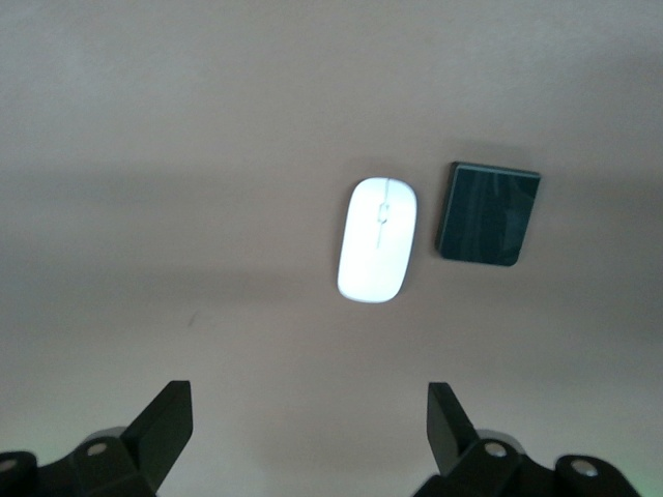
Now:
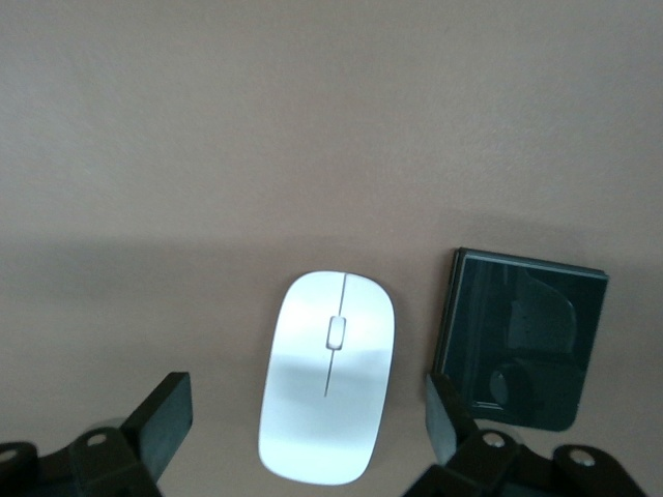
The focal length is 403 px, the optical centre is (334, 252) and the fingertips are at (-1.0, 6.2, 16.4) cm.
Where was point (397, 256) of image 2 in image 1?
[417, 167]
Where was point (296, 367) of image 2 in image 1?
[360, 232]
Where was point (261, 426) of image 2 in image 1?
[339, 269]
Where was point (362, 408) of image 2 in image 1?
[397, 255]
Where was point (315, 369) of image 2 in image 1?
[371, 234]
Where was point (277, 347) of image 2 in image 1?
[348, 222]
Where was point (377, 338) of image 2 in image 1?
[406, 215]
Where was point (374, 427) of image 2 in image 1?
[404, 267]
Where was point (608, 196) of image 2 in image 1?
[547, 126]
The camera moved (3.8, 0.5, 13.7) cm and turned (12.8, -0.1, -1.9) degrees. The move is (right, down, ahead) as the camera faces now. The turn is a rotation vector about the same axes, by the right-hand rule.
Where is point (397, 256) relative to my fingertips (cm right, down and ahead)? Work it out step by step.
In image 1: (417, 167)
Lens distortion: small
Without the rotation = (417, 167) rotated by (-12.8, 0.1, 1.9) degrees = (417, 261)
Disparity in x = 417 - 397 = 20 px
Pixels from centre = 417 - 334 = 83 px
Depth = (focal length * move right - pixels from centre * move ahead) / disparity = (403 * 3.8 - 83 * 13.7) / 20 = (1531.4 - 1137.1) / 20 = 394.3 / 20 = 19.7 cm
Right of the camera = (x - centre x) * depth / focal length = (397 - 334) * 19.7 / 403 = 3.1 cm
Down from the camera = (y - centre y) * depth / focal length = (256 - 252) * 19.7 / 403 = 0.2 cm
From the fingertips = (right, down, depth) - fingertips = (3.1, 0.2, 19.7) - (-1.0, 6.2, 16.4) = (4.1, -6.0, 3.3) cm
Is that point where the fingertips would close? no
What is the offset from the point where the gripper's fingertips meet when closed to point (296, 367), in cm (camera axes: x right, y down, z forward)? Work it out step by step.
In image 1: (360, 232)
Lens distortion: small
Without the rotation = (360, 232) rotated by (-12.8, 0.1, 1.9) degrees = (360, 324)
Disparity in x = 360 - 296 = 64 px
Pixels from centre = 360 - 334 = 26 px
Depth = (focal length * move right - pixels from centre * move ahead) / disparity = (403 * 3.8 - 26 * 13.7) / 64 = (1531.4 - 356.2) / 64 = 1175.2 / 64 = 18.4 cm
Right of the camera = (x - centre x) * depth / focal length = (296 - 334) * 18.4 / 403 = -1.7 cm
Down from the camera = (y - centre y) * depth / focal length = (367 - 252) * 18.4 / 403 = 5.3 cm
From the fingertips = (right, down, depth) - fingertips = (-1.7, 5.3, 18.4) - (-1.0, 6.2, 16.4) = (-0.7, -0.9, 2.0) cm
Is that point where the fingertips would close? no
